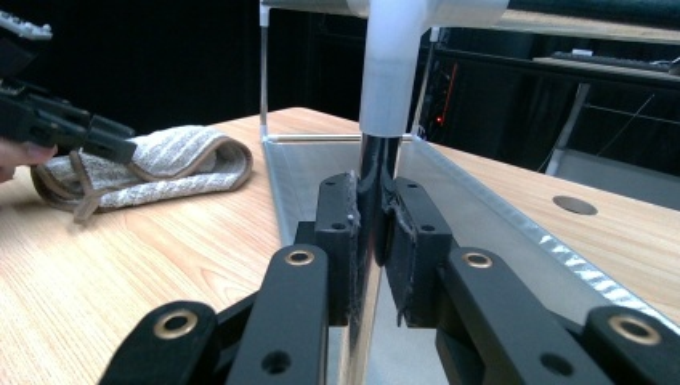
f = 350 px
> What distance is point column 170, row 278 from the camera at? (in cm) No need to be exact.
The camera is 27 centimetres from point column 170, row 278.
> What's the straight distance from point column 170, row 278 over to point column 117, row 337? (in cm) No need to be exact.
Looks like 6 centimetres.
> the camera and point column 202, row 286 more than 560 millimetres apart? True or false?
false
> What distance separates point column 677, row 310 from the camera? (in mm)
Roughly 279 millimetres from the viewpoint.
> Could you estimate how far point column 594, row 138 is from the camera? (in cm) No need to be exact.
It's 155 centimetres away.
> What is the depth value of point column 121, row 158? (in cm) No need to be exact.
It's about 33 centimetres away.
